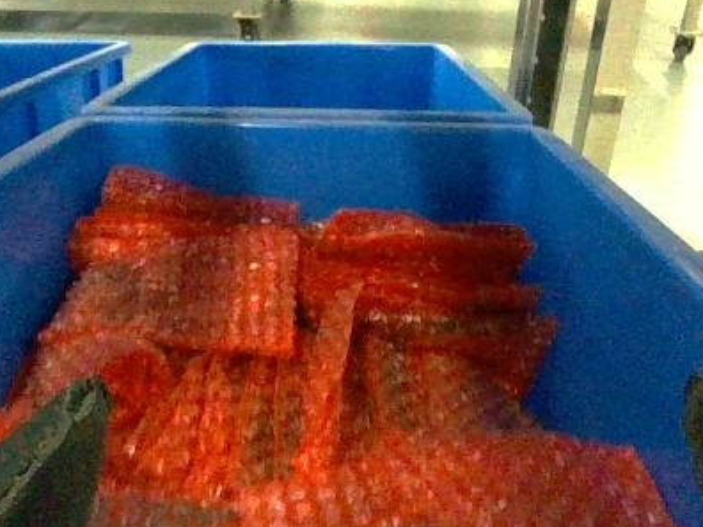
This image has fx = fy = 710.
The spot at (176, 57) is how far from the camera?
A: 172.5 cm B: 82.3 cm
B
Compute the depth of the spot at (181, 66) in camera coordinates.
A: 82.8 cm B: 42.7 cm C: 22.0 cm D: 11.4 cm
A
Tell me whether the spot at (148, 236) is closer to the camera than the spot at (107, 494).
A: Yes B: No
B
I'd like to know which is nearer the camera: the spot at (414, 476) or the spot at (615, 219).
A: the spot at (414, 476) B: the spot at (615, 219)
A
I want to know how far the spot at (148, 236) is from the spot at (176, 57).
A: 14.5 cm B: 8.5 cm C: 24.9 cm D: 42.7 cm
D
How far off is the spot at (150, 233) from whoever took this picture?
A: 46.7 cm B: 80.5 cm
A
